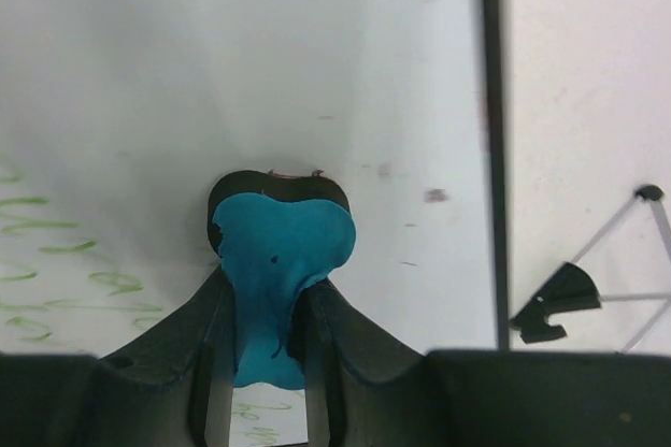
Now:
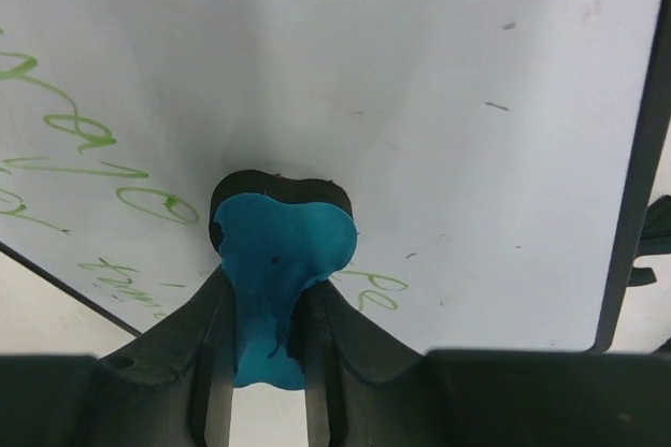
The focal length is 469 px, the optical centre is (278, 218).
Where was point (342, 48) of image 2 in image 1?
hidden
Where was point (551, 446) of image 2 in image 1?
on the gripper
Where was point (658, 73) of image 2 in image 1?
moved
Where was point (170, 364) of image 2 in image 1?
on the gripper
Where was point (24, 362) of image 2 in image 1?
on the gripper
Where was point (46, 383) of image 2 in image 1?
on the gripper
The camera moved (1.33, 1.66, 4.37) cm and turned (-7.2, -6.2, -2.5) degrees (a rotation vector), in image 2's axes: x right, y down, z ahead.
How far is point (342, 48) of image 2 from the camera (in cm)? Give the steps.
Same point in image 1: hidden, so can't triangulate
Depth ≈ 9.3 cm
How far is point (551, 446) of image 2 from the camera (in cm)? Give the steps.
Same point in image 1: it moves with the camera, so can't triangulate
Depth ≈ 3.0 cm
